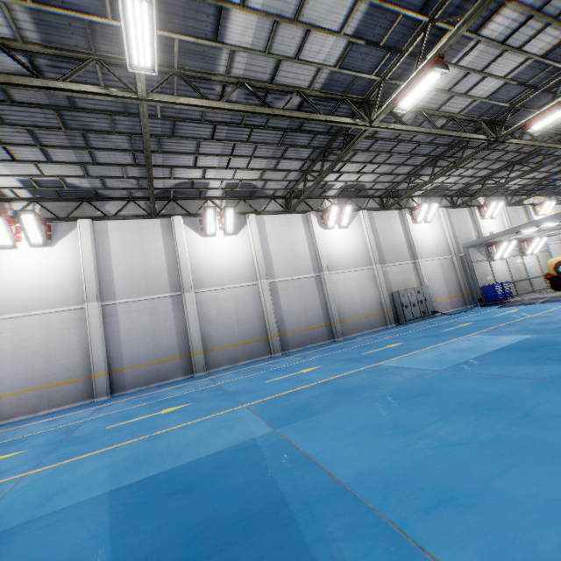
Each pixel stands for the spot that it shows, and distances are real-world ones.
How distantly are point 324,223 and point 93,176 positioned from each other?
12.3m

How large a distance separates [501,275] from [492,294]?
3083 millimetres

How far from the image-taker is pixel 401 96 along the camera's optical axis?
8688mm

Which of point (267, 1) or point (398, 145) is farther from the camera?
point (398, 145)

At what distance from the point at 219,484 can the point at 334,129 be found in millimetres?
12613

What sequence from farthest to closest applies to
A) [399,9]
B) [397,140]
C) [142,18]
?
1. [397,140]
2. [399,9]
3. [142,18]

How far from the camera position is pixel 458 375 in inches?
223

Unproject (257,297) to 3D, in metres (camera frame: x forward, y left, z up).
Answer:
(15.28, 1.27, -0.93)

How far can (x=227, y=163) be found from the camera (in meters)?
12.7

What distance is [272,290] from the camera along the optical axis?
618 inches

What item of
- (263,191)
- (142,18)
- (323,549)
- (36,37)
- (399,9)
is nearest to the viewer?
(323,549)

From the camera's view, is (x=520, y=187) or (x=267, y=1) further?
(x=520, y=187)

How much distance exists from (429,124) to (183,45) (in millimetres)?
9851

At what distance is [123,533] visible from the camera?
9.24 feet

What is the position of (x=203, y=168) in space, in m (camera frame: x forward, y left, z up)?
(12.66, 3.46, 5.05)

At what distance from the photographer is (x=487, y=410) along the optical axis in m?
3.89

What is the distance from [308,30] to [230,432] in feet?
32.2

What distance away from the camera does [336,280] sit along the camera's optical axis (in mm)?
17391

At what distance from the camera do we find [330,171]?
12.9 metres

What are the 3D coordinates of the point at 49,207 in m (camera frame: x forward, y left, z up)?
(12.61, 10.38, 3.29)

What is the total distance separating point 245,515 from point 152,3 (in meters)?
7.86

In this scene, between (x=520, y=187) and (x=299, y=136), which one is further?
(x=520, y=187)

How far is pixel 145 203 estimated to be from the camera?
558 inches
